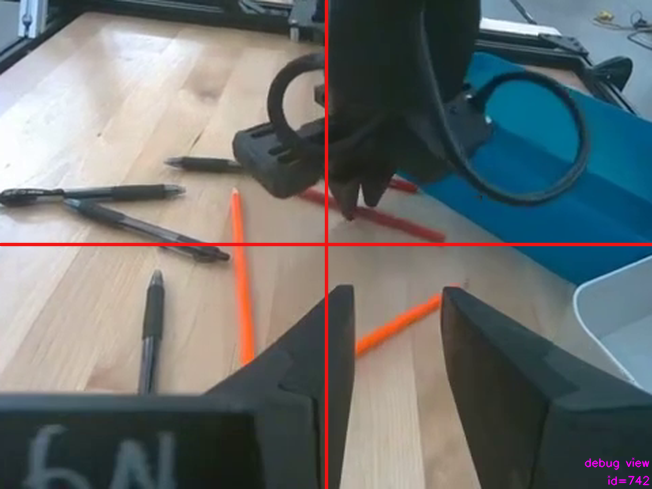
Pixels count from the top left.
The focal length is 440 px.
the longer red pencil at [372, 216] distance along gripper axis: 261 millimeters
